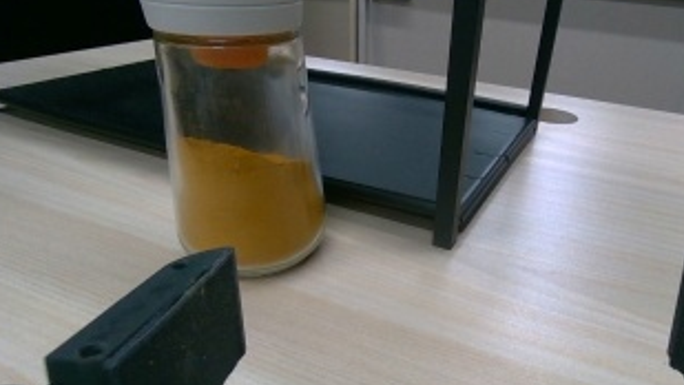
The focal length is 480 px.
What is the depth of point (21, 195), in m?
0.30
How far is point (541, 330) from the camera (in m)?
0.23
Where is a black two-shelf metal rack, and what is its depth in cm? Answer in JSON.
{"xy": [421, 147], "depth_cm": 37.5}
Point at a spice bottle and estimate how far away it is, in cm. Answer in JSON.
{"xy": [224, 12], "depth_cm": 19.1}
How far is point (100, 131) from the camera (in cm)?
37.1
